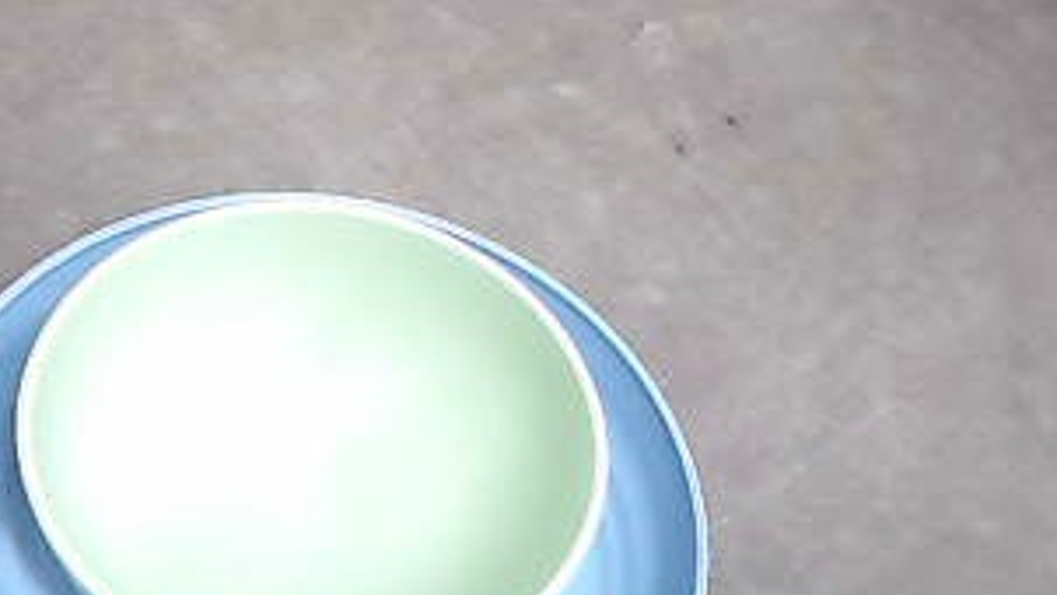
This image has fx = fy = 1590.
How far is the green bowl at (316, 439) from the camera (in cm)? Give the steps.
True size: about 14.2 cm
Opposite edges: (31, 504), (594, 391)
Size in pixels = sqrt((594 - 31)^2 + (504 - 391)^2) = 574 px
Distance = focal length * true size / size in pixels = 1590 * 14.2 / 574 = 39.3 cm
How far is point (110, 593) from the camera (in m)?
0.385
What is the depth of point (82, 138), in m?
0.493
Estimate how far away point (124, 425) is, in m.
0.406
